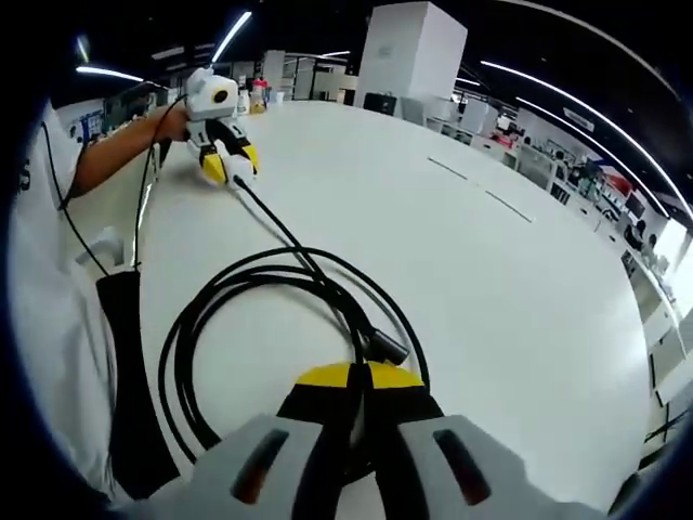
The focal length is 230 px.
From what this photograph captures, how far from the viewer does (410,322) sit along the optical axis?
158mm

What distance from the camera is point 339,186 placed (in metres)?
0.298

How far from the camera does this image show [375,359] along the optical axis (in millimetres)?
137

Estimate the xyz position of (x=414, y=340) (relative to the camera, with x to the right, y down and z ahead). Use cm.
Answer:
(3.7, 5.1, 14.1)

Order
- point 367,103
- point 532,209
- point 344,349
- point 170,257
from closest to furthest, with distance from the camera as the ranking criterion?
1. point 344,349
2. point 170,257
3. point 532,209
4. point 367,103

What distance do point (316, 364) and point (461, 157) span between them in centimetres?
74.7

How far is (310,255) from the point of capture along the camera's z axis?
192 millimetres

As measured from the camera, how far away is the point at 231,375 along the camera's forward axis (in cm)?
10.7

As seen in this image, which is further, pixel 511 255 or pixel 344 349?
pixel 511 255

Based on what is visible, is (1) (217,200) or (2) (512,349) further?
(1) (217,200)

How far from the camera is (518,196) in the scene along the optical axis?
1.551 ft

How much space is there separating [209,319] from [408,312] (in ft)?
0.472

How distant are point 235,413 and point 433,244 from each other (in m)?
0.228

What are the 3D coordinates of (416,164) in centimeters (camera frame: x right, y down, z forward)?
(12.5, -21.5, 44.9)

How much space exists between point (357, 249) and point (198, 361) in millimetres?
159

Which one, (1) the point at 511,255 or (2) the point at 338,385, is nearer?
(2) the point at 338,385

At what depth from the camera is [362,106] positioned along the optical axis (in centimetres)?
287.3

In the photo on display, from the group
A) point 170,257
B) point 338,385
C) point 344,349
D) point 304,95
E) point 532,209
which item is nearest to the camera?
point 338,385

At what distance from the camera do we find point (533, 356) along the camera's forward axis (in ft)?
0.467

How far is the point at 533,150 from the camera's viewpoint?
1.355 metres

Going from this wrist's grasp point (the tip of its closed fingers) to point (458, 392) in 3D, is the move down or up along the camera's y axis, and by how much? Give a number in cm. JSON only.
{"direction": "down", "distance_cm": 2.8}

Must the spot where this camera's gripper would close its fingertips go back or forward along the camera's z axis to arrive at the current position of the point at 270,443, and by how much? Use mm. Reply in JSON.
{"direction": "back", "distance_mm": 81}

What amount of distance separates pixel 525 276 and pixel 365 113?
51.03 inches

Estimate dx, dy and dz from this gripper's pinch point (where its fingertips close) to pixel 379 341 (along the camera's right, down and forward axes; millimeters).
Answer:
(2, -7, 8)

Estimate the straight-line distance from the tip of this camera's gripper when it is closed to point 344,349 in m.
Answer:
0.022

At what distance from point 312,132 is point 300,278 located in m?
0.544

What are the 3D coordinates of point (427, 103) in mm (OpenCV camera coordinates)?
(809, -1891, 2120)
